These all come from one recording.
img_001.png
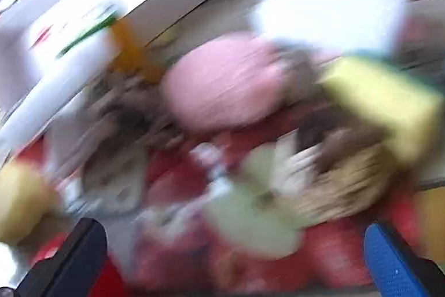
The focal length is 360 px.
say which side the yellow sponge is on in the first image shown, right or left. right
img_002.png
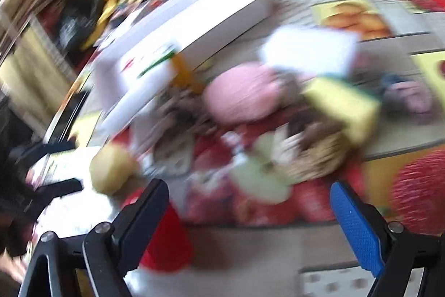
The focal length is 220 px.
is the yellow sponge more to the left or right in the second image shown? right
